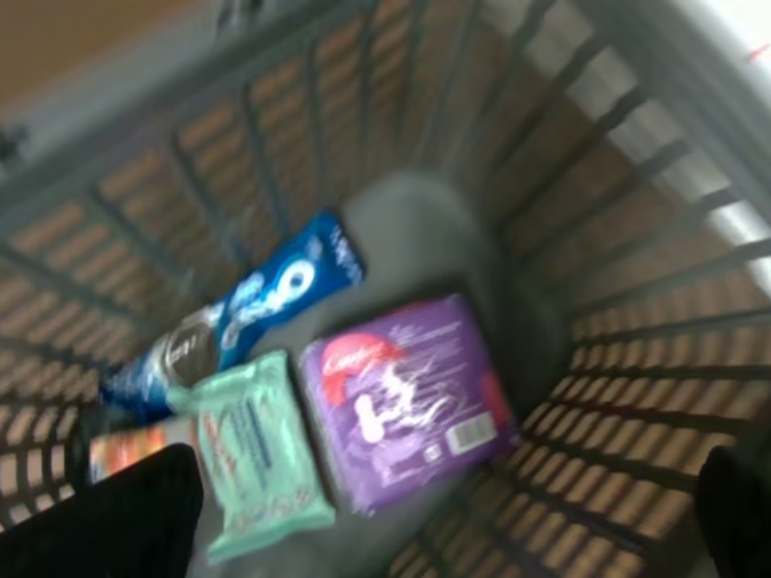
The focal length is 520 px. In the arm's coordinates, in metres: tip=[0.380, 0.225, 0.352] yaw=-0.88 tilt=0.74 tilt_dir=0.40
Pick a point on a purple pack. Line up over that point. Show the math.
Purple pack: pixel (403, 392)
Where the gripper would land: (341, 433)
Offset right in the image ≈ 0.041 m
Offset up in the image ≈ 0.027 m
Image right, in the arm's axes = (cos(yaw), sin(yaw)) = (cos(-0.88), sin(-0.88)) = (0.637, -0.771)
Image up, in the arm's axes = (-sin(yaw), cos(yaw)) = (0.771, 0.637)
Move = offset right · image right + offset up · image up = 0.041 · (0.637, -0.771) + 0.027 · (0.771, 0.637) = (0.047, -0.014) m
New position = tip + move = (0.380, 0.225) + (0.047, -0.014) = (0.427, 0.211) m
Distance to move = √(0.047² + (-0.014)²) = 0.049 m
Lined up before moving (within 0.02 m)? 0.049 ≥ 0.02, so no
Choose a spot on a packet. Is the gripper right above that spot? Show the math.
Packet: pixel (310, 267)
Where the gripper would land: (341, 433)
Offset right in the image ≈ -0.028 m
Offset up in the image ≈ 0.119 m
Image right, in the arm's axes = (cos(yaw), sin(yaw)) = (cos(-0.88), sin(-0.88)) = (0.637, -0.771)
Image up, in the arm's axes = (-sin(yaw), cos(yaw)) = (0.771, 0.637)
Move = offset right · image right + offset up · image up = -0.028 · (0.637, -0.771) + 0.119 · (0.771, 0.637) = (0.074, 0.097) m
New position = tip + move = (0.380, 0.225) + (0.074, 0.097) = (0.454, 0.322) m
Distance to move = √(0.074² + 0.097²) = 0.122 m
Lined up (within 0.02 m)? 0.122 ≥ 0.02, so no
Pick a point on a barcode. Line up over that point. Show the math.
Barcode: pixel (468, 434)
Where the gripper would land: (341, 433)
Offset right in the image ≈ 0.087 m
Offset up in the image ≈ -0.001 m
Image right, in the arm's axes = (cos(yaw), sin(yaw)) = (cos(-0.88), sin(-0.88)) = (0.637, -0.771)
Image up, in the arm's axes = (-sin(yaw), cos(yaw)) = (0.771, 0.637)
Move = offset right · image right + offset up · image up = 0.087 · (0.637, -0.771) + (-0.001) · (0.771, 0.637) = (0.055, -0.068) m
New position = tip + move = (0.380, 0.225) + (0.055, -0.068) = (0.435, 0.157) m
Distance to move = √(0.055² + (-0.068)²) = 0.087 m
Lined up before moving (within 0.02 m)? 0.087 ≥ 0.02, so no
